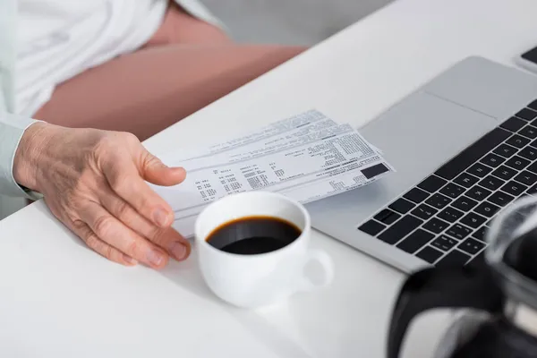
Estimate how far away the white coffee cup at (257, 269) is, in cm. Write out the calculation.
Opposite edges: (197, 259), (331, 260)
Real size ≈ 9.6 cm
Size in the image = √((331 - 197)² + (260 - 259)²) = 134 px
Focal length ≈ 1140 px
Depth = focal length · real size / size in the image = 1140 · 9.6 / 134 = 81.7 cm
